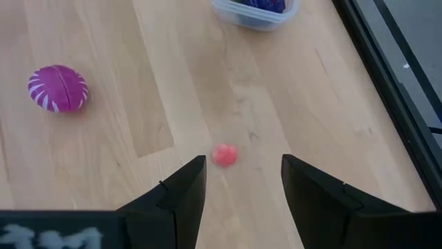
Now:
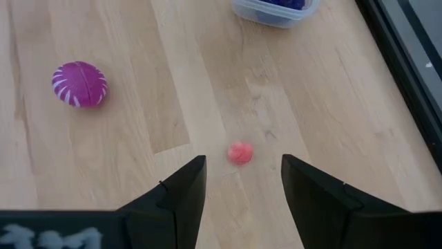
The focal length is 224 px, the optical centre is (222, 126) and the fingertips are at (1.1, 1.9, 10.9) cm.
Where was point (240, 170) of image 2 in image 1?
[225, 172]
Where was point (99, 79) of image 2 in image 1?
[79, 83]
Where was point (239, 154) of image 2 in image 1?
[224, 156]
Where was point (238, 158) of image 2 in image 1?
[223, 160]
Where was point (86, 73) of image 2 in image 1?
[65, 77]
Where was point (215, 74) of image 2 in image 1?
[199, 76]
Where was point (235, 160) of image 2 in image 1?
[220, 162]
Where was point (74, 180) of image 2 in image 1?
[54, 187]
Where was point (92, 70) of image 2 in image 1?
[72, 73]
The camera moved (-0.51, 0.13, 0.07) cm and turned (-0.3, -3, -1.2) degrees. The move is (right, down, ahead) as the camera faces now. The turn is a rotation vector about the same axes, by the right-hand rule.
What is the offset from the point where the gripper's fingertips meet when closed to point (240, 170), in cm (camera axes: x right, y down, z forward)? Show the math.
In image 1: (225, 172)
Lens distortion: small
Corrected for the turn = (225, 172) rotated by (0.3, 3, 1.2) degrees = (236, 171)
Shift in x = 236 - 240 = -4 px, too small to triangulate
Depth ≈ 27.5 cm
Right of the camera = (x - centre x) × depth / focal length = (240 - 222) × 27.5 / 224 = 2.2 cm
Down from the camera = (y - centre y) × depth / focal length = (170 - 126) × 27.5 / 224 = 5.4 cm
From the fingertips = (right, down, depth) - fingertips = (2.2, 5.4, 27.5) - (1.1, 1.9, 10.9) = (1.1, 3.5, 16.6) cm
Between the fingers? no
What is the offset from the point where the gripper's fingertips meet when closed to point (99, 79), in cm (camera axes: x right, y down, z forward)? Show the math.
In image 1: (79, 83)
Lens distortion: small
Corrected for the turn = (79, 83) rotated by (0.3, 3, 1.2) degrees = (96, 80)
Shift in x = 96 - 99 = -3 px, too small to triangulate
Depth ≈ 26.4 cm
Right of the camera ≈ -14.7 cm
Down from the camera ≈ -5.6 cm
From the fingertips = (right, down, depth) - fingertips = (-14.7, -5.6, 26.4) - (1.1, 1.9, 10.9) = (-15.8, -7.5, 15.5) cm
Between the fingers? no
